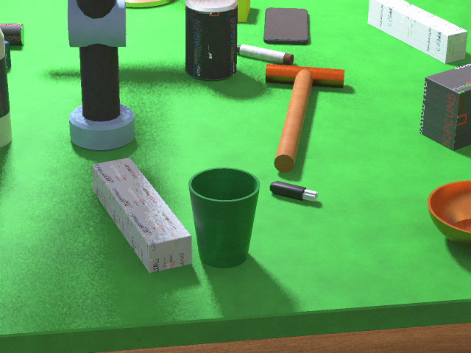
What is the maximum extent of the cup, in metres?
0.11
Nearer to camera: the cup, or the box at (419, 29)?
cup
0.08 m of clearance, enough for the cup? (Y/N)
Y
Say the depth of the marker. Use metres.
1.71
